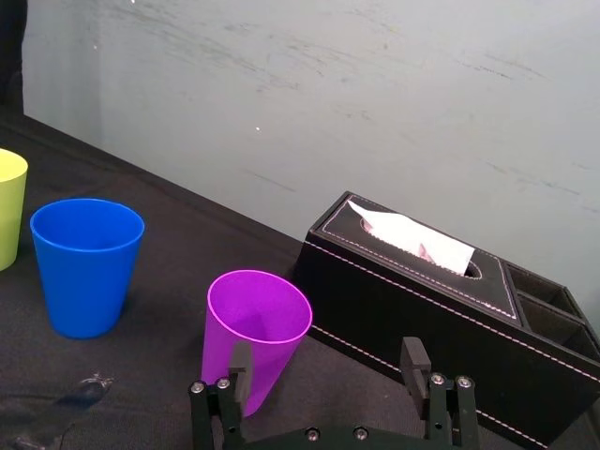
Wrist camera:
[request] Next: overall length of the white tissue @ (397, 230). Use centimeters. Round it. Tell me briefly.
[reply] About 10 cm, I think.
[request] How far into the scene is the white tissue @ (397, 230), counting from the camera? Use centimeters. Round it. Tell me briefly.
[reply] Approximately 33 cm.
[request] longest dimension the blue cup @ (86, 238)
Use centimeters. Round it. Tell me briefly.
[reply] It's about 9 cm long.
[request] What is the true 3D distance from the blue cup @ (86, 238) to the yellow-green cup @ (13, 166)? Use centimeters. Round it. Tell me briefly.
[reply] 8 cm
